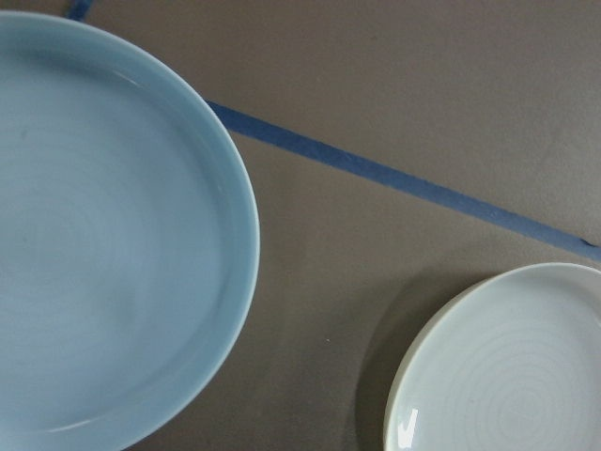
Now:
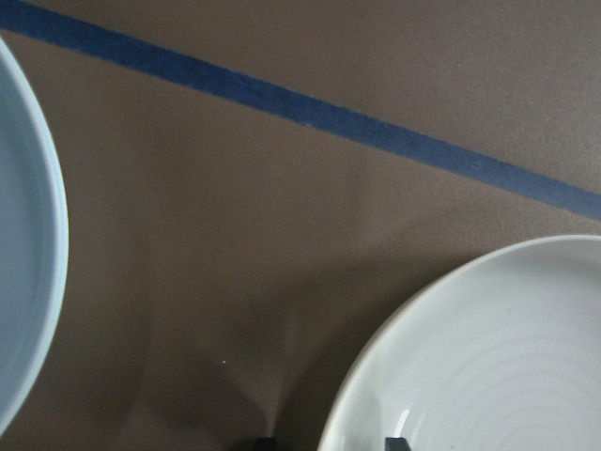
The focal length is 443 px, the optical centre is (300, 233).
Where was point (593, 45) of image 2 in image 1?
[573, 135]
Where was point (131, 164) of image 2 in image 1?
[280, 210]
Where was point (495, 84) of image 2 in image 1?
[508, 160]
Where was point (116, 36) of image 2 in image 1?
[275, 127]
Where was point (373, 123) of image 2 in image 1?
[429, 185]
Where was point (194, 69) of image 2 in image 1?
[321, 149]
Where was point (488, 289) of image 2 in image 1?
[499, 297]
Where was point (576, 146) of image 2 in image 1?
[558, 202]
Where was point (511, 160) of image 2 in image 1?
[516, 211]
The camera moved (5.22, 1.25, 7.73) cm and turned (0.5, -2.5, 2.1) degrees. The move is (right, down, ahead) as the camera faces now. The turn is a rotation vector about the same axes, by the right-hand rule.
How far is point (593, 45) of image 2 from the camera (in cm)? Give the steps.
In image 1: (573, 135)
Lens distortion: small
With the camera's turn undone = (573, 135) rotated by (-0.5, 2.5, -2.1) degrees = (596, 126)
Parallax in y = 126 - 45 = 81 px
Pixels from centre = 126 - 233 = -107 px
Depth = (focal length * move down - pixels from centre * move ahead) / parallax = (443 * 1.25 - (-107) * 7.73) / 81 = (553.75 - (-827.11)) / 81 = 1380.86 / 81 = 17.0 cm
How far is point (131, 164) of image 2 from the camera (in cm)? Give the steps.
In image 1: (280, 210)
Lens distortion: small
With the camera's turn undone = (280, 210) rotated by (-0.5, 2.5, -2.1) degrees = (299, 214)
Parallax in x = 299 - 131 = 168 px
Pixels from centre = 299 - 300 = -1 px
Depth = (focal length * move right - pixels from centre * move ahead) / parallax = (443 * 5.22 - (-1) * 7.73) / 168 = (2312.46 - (-7.73)) / 168 = 2320.19 / 168 = 13.8 cm
